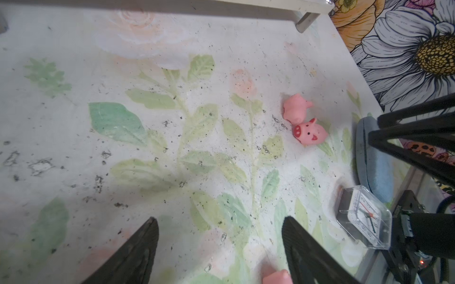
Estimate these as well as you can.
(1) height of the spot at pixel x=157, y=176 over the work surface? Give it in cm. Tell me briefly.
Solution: It's 0.0 cm up.
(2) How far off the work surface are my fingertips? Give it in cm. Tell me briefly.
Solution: I'd estimate 6.0 cm.
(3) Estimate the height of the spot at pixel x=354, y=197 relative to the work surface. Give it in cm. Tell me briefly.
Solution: It's 2.0 cm up.
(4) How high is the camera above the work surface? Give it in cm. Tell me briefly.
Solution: The camera is at 15.6 cm.
